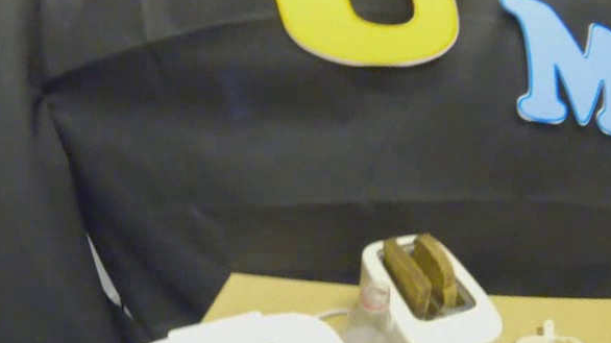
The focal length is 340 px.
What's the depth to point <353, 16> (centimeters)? The depth is 35.0cm.
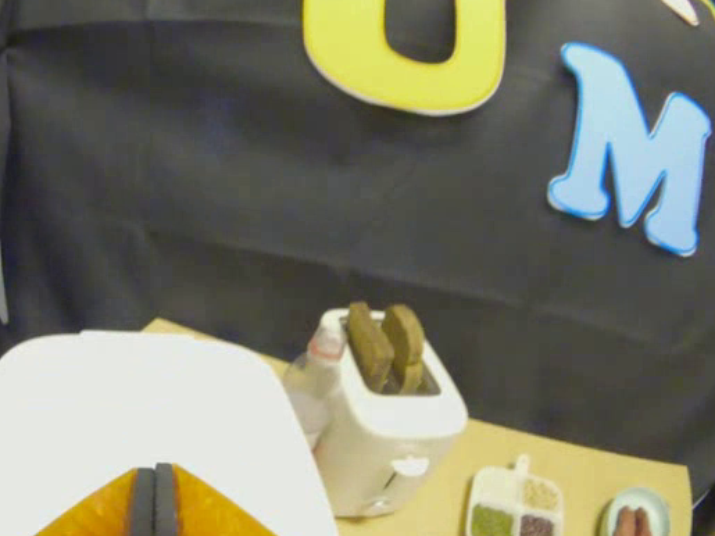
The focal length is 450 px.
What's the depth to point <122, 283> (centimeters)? The depth is 70.8cm.
